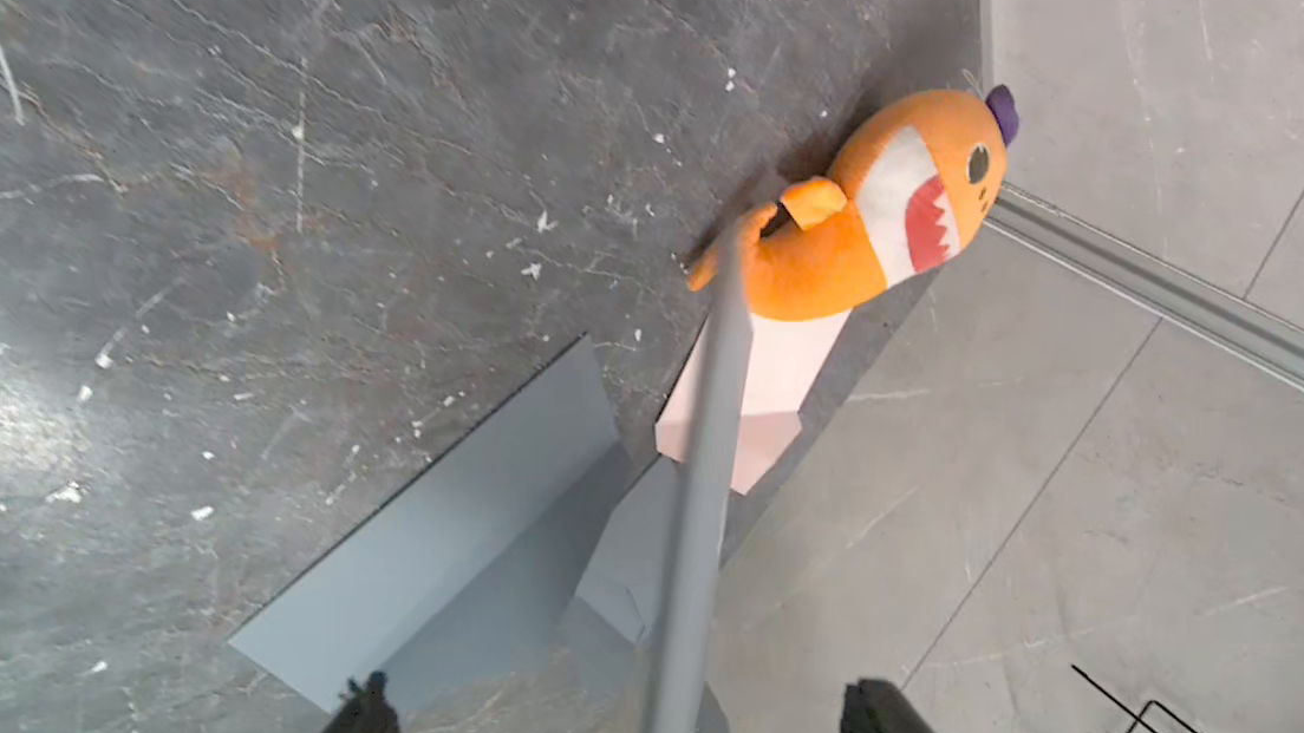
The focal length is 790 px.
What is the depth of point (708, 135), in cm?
42.5
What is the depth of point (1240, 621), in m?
0.677
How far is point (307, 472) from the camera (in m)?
0.345
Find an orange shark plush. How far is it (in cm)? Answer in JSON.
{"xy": [887, 216], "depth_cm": 48.7}
